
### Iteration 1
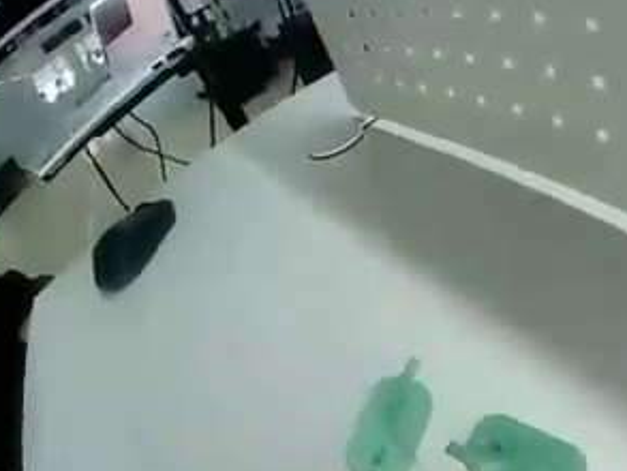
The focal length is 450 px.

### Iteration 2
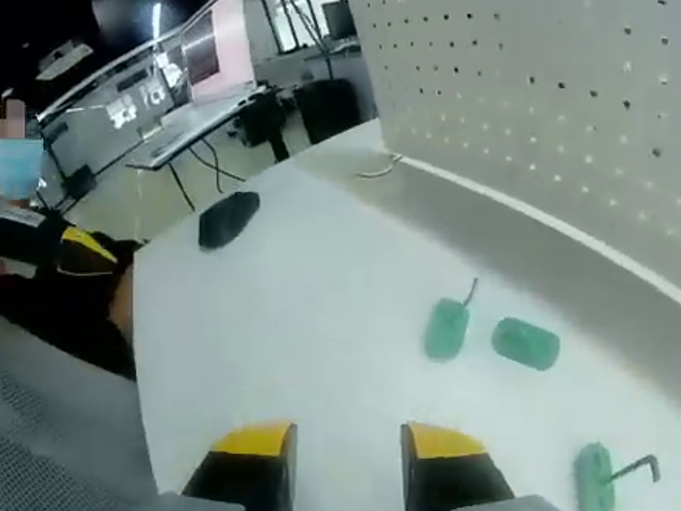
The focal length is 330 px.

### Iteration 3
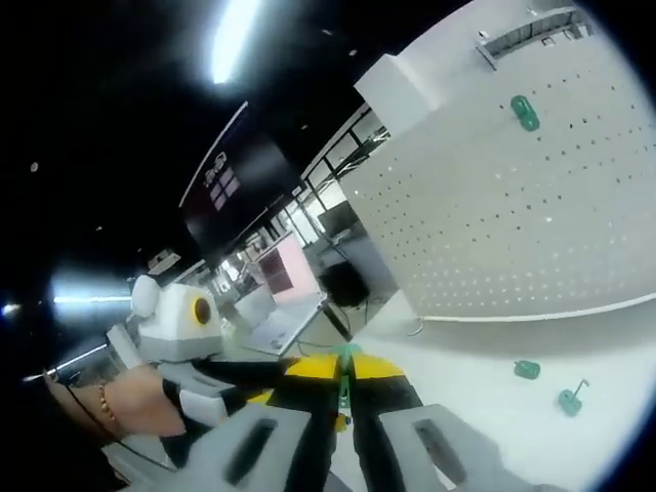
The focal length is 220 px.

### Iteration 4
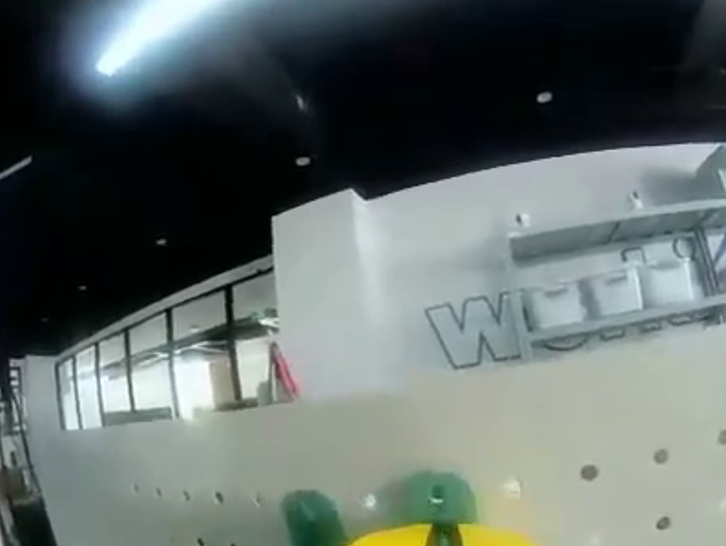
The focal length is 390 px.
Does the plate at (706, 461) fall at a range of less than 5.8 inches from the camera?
Yes.
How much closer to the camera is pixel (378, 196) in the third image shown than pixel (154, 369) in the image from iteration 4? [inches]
155.7 inches.
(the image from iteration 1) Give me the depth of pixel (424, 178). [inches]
11.0 inches.
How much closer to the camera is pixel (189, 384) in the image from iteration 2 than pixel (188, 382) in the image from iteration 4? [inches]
149.8 inches.
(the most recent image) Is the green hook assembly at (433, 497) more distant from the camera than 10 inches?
No.
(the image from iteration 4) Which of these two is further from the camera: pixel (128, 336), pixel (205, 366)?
Pixel (128, 336).
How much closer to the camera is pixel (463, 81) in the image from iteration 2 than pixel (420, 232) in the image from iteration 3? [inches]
4.5 inches.
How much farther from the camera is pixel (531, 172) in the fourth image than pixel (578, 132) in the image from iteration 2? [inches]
93.3 inches.
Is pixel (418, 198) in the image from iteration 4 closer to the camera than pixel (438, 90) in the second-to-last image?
No.
